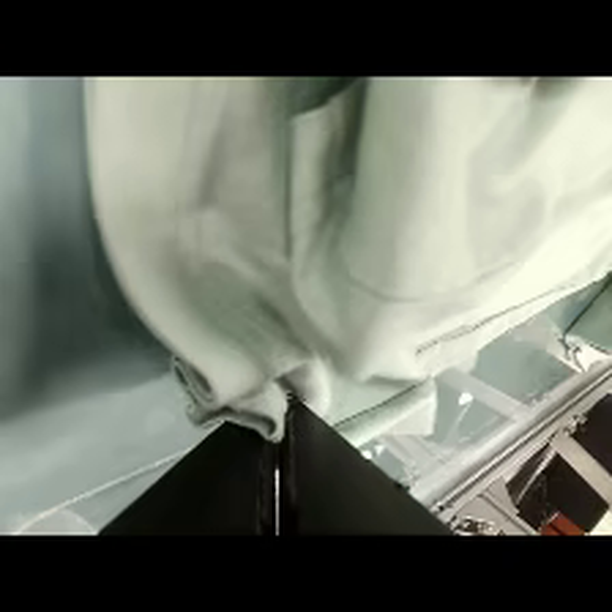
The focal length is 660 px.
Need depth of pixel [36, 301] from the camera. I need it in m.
About 0.121 meters.
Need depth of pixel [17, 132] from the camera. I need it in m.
About 0.101 meters.
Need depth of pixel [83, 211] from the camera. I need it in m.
About 0.116 meters.
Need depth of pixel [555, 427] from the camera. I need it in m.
About 0.614 meters.
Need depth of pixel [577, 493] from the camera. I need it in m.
About 0.668 meters.
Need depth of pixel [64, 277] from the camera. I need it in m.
About 0.122 meters.
